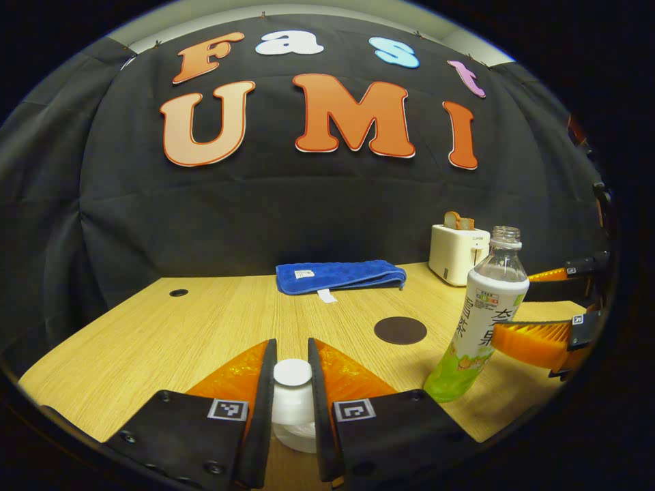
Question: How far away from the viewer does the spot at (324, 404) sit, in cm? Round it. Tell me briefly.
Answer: The spot at (324, 404) is at a depth of 7 cm.

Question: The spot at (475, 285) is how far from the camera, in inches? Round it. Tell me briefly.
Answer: Relative to the camera, the spot at (475, 285) sits at a depth of 6 in.

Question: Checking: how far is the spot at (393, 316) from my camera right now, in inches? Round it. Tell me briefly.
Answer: In this image, the depth of the spot at (393, 316) is roughly 16 in.

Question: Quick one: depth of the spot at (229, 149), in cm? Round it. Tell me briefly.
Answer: The spot at (229, 149) is at a depth of 53 cm.

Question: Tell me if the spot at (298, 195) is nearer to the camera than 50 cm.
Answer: no

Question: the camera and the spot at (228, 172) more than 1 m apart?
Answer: no

